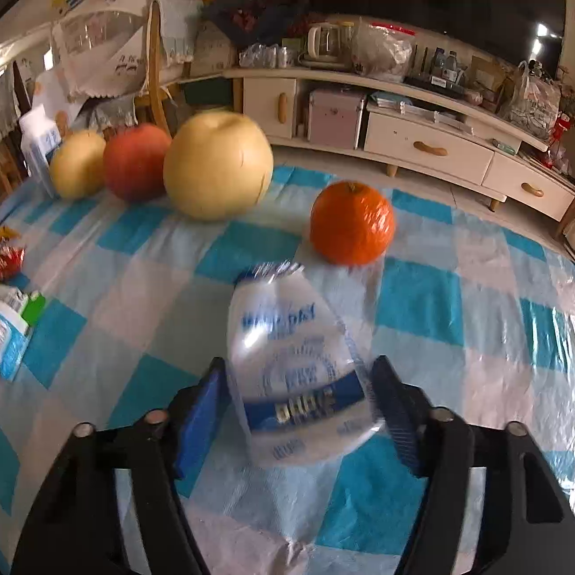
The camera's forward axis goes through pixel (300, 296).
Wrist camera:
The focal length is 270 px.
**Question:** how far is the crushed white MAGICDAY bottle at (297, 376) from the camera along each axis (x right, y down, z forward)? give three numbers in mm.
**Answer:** -2, 32, 101

